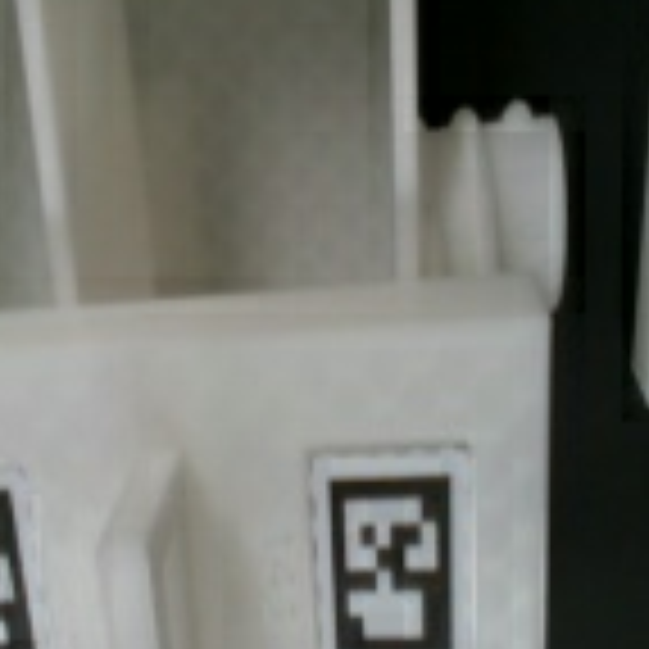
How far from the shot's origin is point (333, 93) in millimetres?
158

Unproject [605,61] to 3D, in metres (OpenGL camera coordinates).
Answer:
(0.060, 0.032, -0.154)

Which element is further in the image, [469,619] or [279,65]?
[279,65]

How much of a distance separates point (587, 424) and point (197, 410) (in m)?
0.101

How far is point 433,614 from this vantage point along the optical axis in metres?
0.118

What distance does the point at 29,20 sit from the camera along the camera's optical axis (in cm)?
12.1

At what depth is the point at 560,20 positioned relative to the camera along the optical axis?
0.503 feet

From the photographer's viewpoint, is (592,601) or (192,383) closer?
(192,383)

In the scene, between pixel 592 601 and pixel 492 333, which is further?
pixel 592 601

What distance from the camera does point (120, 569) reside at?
0.336 feet

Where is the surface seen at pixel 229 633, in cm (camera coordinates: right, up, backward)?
(-1.6, -3.0, -12.2)

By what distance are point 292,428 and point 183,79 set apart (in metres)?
0.066

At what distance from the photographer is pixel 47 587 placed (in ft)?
0.410

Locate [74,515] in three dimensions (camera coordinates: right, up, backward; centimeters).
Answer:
(-4.2, -1.8, -12.1)

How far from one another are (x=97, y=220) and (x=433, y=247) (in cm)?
6.4

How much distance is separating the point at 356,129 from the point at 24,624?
8.7 cm

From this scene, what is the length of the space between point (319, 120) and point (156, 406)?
0.060 meters

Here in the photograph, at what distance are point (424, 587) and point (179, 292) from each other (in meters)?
0.078

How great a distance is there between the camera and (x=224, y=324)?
4.54 inches

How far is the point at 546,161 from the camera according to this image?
0.406ft

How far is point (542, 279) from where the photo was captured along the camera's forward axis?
124 millimetres

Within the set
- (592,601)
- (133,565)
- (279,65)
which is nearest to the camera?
(133,565)

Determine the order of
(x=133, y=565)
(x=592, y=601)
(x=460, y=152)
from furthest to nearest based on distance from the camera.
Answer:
(x=592, y=601), (x=460, y=152), (x=133, y=565)
